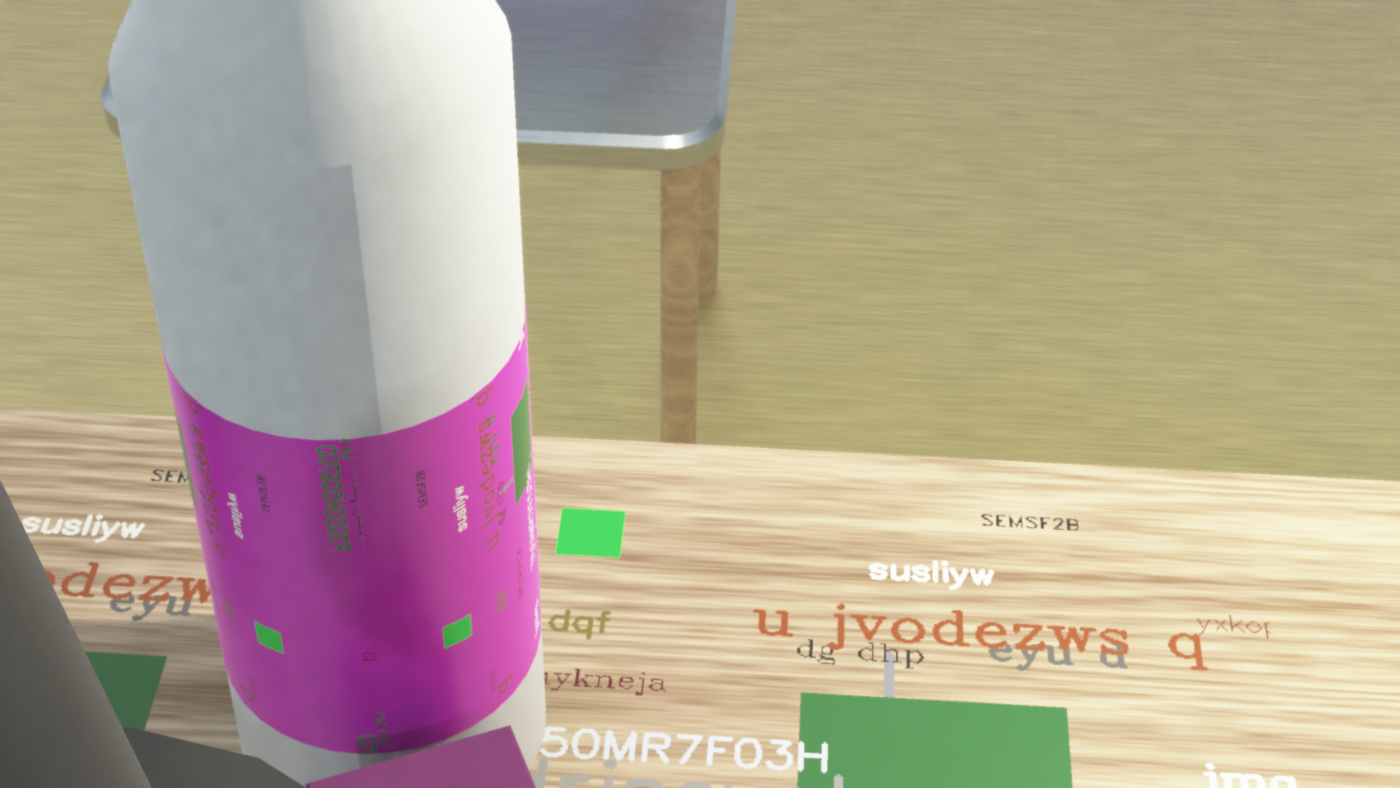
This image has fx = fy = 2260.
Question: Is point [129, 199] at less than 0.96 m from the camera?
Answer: No

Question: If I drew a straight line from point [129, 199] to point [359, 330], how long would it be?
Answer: 1.81 m

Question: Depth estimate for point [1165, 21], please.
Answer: 2.49 m

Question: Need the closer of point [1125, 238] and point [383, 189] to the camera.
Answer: Point [383, 189]

